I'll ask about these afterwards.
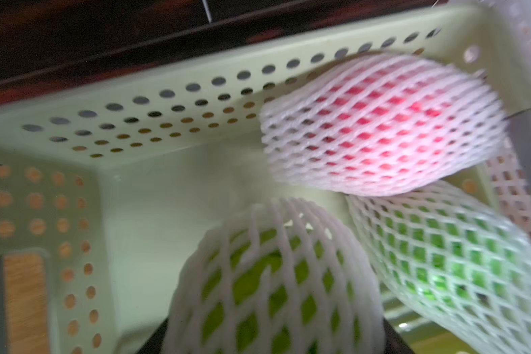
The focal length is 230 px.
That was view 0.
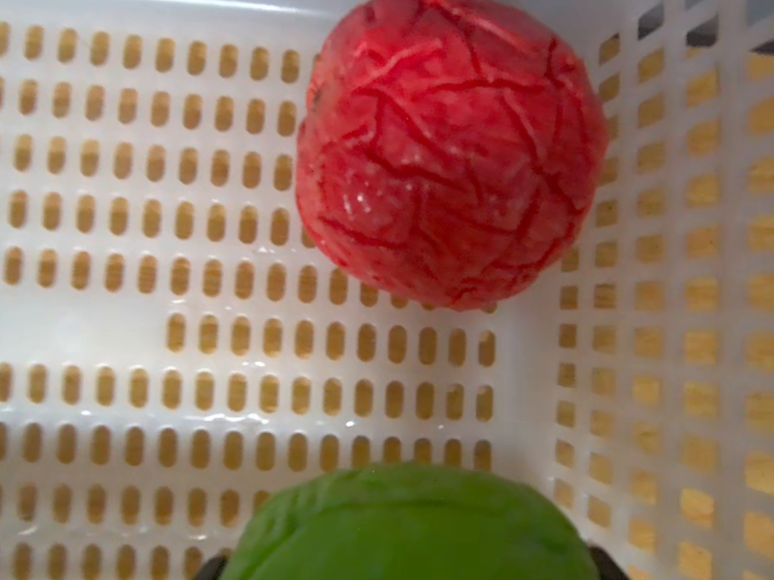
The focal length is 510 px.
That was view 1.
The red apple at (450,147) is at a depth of 9.2 centimetres.
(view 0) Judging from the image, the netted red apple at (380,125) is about 12.8 centimetres long.
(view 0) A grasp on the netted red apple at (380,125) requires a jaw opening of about 7.6 centimetres.
